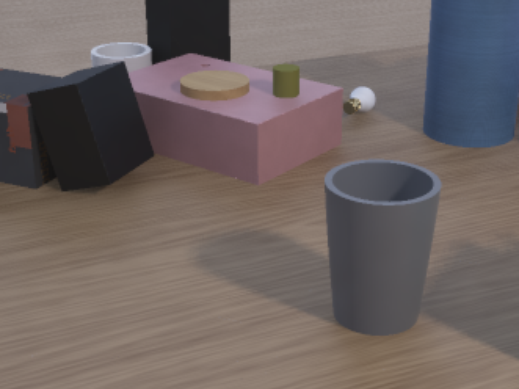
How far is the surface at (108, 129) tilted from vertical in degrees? 17°
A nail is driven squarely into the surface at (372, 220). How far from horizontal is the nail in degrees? 4°
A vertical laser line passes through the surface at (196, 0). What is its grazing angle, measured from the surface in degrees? 0°
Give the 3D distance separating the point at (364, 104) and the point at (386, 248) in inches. 14.1 inches
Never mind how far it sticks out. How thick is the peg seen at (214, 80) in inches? 2.1 inches
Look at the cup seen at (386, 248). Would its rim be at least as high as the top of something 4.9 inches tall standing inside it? No
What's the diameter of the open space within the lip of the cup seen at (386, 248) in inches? 2.1 inches
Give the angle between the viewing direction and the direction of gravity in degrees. 66°
